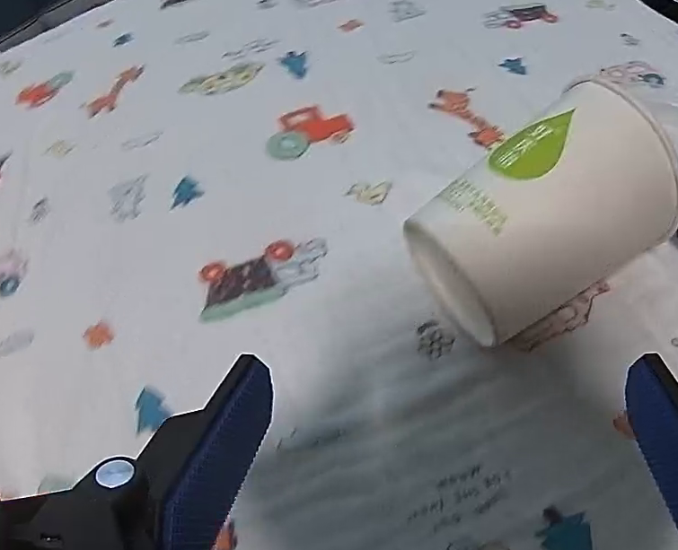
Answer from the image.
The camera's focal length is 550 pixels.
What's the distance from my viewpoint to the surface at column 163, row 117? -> 29.9 centimetres.
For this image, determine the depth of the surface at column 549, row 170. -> 16.0 centimetres.
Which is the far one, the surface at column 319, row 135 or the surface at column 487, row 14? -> The surface at column 487, row 14.
